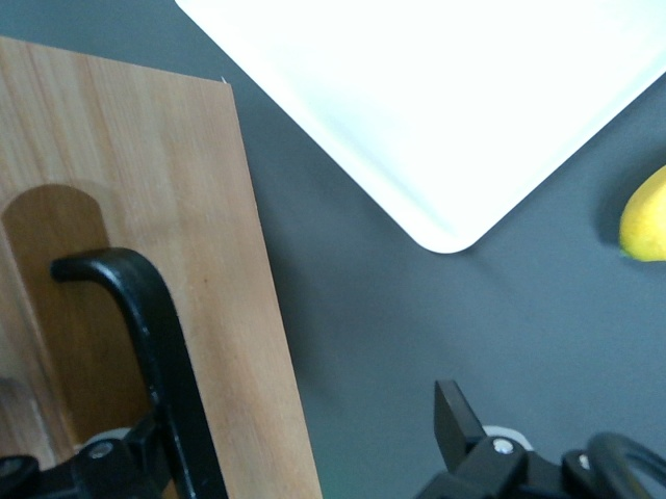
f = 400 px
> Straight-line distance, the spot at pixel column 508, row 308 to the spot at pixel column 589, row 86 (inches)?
I'd say 7.0 inches.
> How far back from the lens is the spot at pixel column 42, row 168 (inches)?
5.0 inches, roughly.
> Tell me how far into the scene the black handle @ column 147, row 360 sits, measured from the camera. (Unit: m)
0.112 meters.
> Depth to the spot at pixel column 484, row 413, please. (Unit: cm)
Depth: 37.0 centimeters.
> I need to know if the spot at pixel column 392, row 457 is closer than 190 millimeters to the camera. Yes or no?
No.
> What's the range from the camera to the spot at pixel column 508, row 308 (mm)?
I'd say 337 millimeters.
